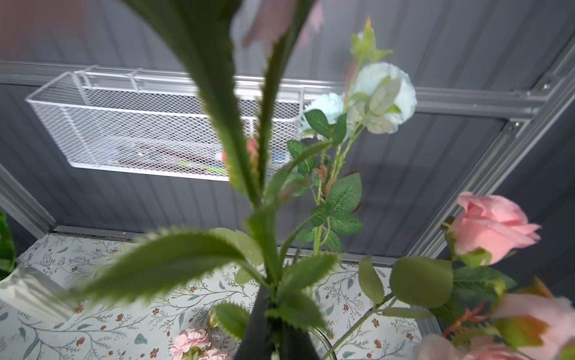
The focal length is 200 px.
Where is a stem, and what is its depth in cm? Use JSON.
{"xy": [374, 309], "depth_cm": 22.4}
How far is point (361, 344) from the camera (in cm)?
45.7
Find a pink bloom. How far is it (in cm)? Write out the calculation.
Pixel: (492, 225)
Edge pixels: (490, 252), (504, 197)
Span in the image = √((504 − 490)² + (252 − 197)²) = 57 px
Actual span ≈ 4.5 cm
Distance from the camera = focal length × actual span / span in the image = 200 × 4.5 / 57 = 15.8 cm
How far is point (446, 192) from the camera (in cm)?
46.3
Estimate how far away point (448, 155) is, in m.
0.408
